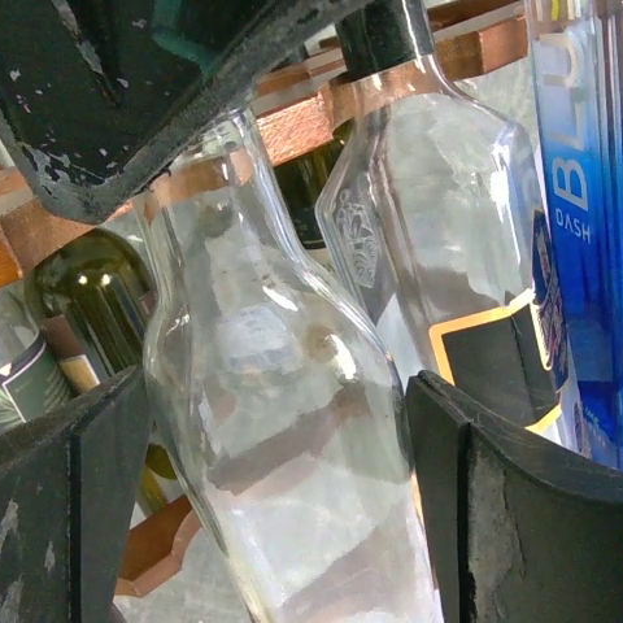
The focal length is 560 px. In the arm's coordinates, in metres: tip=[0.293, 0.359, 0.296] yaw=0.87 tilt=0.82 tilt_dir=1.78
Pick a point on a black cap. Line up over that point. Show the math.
Black cap: pixel (386, 35)
Where the gripper would land: (280, 379)
Gap right in the picture ≈ 0.052 m
Gap up in the picture ≈ 0.094 m
Picture right, in the arm's axes = (cos(yaw), sin(yaw)) = (cos(0.87), sin(0.87)) = (0.645, 0.764)
Picture up, in the arm's axes = (-sin(yaw), cos(yaw)) = (-0.764, 0.645)
Move = gap right * picture right + gap up * picture up = 0.052 * (0.645, 0.764) + 0.094 * (-0.764, 0.645) = (-0.038, 0.100) m
New position = tip + move = (0.293, 0.359) + (-0.038, 0.100) = (0.255, 0.459) m
Distance to move = sqrt((-0.038)^2 + 0.100^2) = 0.107 m
Lined up before moving (within 0.02 m)? 0.107 >= 0.02, so no
